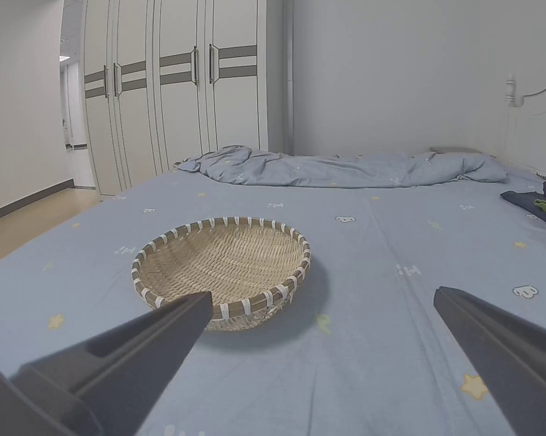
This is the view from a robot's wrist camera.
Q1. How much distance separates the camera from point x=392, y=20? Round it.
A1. about 1.3 metres

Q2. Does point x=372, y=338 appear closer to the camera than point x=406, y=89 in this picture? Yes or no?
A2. yes

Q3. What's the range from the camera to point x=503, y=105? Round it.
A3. about 1.0 metres

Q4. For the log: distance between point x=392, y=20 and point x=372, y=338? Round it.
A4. about 2.0 metres

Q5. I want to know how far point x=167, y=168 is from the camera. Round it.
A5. about 1.6 metres

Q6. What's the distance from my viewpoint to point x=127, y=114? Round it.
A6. about 1.5 metres

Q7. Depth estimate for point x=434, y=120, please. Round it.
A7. about 1.5 metres

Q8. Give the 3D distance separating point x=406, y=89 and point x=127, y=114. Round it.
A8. about 2.1 metres

